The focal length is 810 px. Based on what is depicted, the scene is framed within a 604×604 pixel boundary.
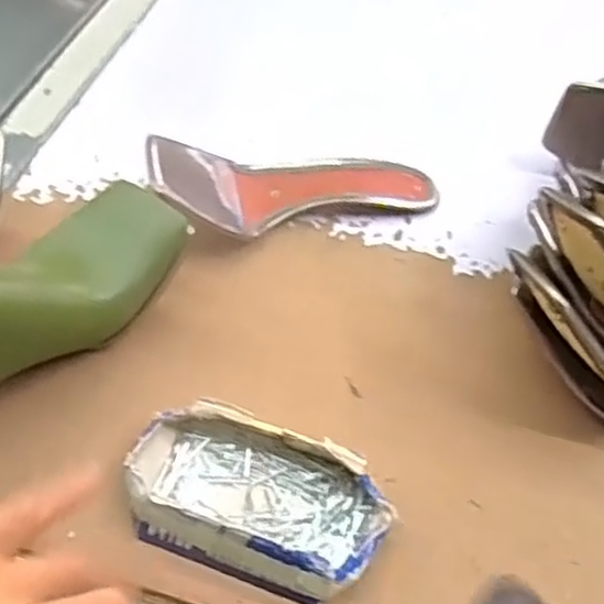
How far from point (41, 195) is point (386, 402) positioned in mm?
285

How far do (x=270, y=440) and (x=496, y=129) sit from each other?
360 millimetres

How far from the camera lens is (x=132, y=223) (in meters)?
0.471

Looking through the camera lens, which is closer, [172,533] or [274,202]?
[172,533]

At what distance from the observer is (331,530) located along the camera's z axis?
1.372ft

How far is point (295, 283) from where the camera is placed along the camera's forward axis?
538mm

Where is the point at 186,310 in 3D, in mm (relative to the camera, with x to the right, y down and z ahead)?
(-72, 6, 498)

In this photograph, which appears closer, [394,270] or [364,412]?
[364,412]

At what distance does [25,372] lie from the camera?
444 mm

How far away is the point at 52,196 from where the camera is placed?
57.0cm

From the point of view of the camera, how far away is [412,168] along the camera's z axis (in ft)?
2.055

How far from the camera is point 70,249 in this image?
465 millimetres

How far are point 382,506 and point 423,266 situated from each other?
0.200m

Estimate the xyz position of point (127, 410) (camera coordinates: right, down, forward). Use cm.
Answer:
(-9.9, 6.2, 45.1)

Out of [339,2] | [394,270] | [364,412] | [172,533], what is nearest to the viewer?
[172,533]

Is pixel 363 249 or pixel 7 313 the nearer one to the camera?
pixel 7 313

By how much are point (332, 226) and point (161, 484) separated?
0.237 meters

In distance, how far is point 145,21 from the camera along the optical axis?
71.8 cm

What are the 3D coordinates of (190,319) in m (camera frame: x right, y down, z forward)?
(-0.069, 0.011, 0.495)

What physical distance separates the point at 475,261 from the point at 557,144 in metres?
0.115

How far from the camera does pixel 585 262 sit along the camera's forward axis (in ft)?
1.485

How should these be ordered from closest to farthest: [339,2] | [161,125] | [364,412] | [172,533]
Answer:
[172,533] < [364,412] < [161,125] < [339,2]

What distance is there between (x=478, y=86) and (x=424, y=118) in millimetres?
74
